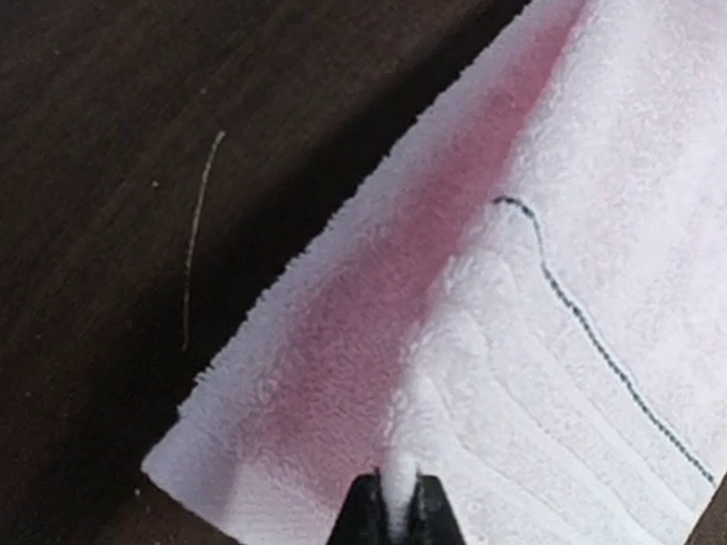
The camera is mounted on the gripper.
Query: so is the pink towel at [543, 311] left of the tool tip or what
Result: no
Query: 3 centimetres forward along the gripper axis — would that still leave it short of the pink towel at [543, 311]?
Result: yes
